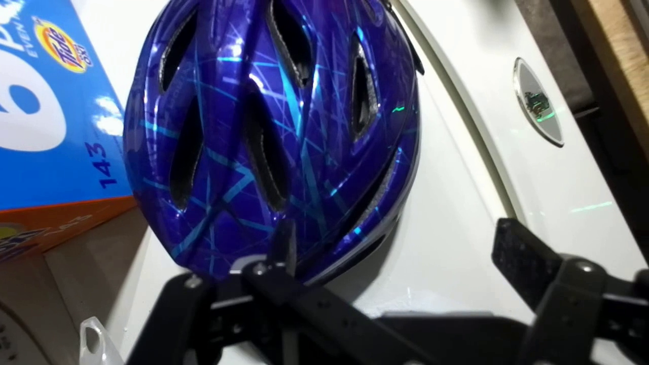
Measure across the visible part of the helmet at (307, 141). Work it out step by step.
Real size ≈ 18.1 cm
Opposite edges: (124, 141), (419, 141)
Size in pixels = 419 - 124 = 295 px
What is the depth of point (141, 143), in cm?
20.8
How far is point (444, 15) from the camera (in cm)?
34.0
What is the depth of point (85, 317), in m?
0.393
